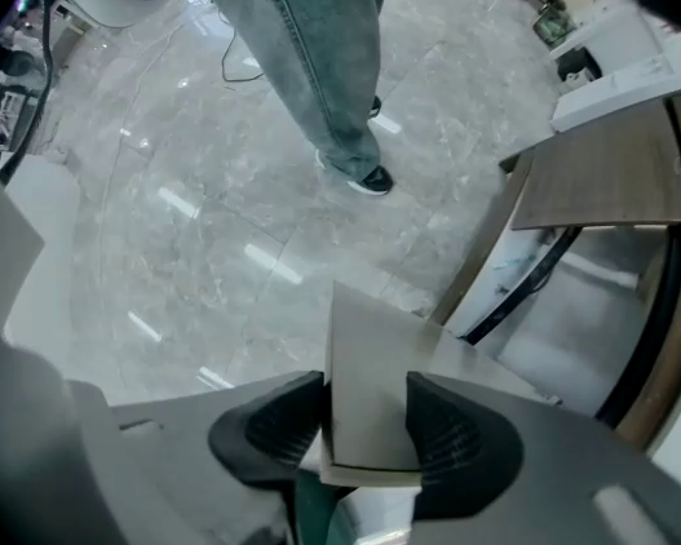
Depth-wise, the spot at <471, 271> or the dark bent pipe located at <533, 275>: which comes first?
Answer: The dark bent pipe located at <533, 275>
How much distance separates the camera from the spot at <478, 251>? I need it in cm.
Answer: Roughly 56 centimetres
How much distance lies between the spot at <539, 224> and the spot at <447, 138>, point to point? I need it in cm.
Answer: Roughly 50 centimetres
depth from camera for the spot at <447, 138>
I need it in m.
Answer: Roughly 0.62 metres
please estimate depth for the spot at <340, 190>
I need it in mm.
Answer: Roughly 679 millimetres
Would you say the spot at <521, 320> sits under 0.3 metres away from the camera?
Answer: No
